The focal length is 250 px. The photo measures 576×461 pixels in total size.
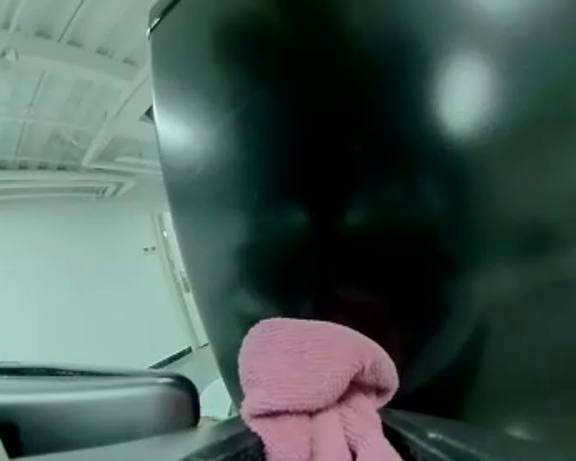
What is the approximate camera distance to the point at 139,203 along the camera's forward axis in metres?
3.408

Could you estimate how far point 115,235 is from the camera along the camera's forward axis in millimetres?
2984

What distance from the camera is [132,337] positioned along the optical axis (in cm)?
266.9

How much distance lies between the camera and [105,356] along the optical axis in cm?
231.6

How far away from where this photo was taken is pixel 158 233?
351.3 cm

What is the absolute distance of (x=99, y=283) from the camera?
8.521ft

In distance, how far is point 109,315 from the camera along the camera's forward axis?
8.359 ft
